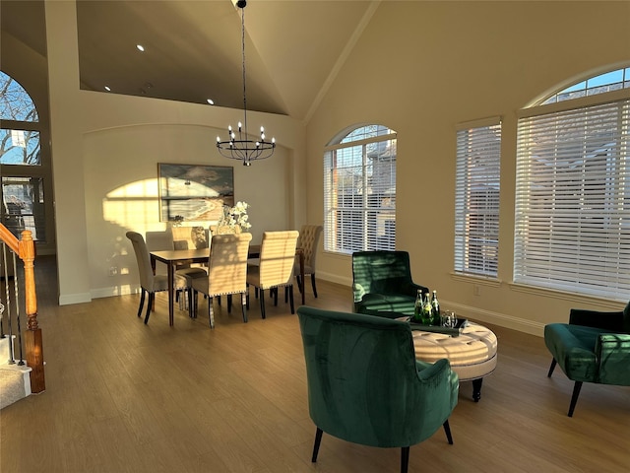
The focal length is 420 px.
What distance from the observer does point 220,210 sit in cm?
756

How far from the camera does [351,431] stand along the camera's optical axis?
2.12 metres

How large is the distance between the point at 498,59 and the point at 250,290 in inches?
193

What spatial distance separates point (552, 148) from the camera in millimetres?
4336

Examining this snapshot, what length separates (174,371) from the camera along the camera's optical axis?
11.9ft

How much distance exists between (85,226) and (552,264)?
19.9 ft

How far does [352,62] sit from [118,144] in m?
3.98

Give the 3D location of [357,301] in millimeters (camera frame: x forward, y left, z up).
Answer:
(4328, -441, -664)

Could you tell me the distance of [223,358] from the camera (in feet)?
12.9

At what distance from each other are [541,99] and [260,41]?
160 inches

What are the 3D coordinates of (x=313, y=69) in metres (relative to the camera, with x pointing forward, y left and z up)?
(7.17, 0.03, 2.85)

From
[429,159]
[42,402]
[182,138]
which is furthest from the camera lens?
[182,138]

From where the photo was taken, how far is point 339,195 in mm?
7684

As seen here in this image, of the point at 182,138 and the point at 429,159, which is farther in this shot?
the point at 182,138

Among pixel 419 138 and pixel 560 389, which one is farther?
pixel 419 138

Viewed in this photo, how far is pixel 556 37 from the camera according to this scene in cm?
421

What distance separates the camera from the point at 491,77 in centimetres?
482

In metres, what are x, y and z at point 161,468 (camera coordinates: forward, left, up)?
(2.28, 0.83, -1.26)

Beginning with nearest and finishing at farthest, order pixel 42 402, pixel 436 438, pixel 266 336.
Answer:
pixel 436 438
pixel 42 402
pixel 266 336

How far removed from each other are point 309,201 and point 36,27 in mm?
6198

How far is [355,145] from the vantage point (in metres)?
7.09

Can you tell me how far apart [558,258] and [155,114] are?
19.4 ft
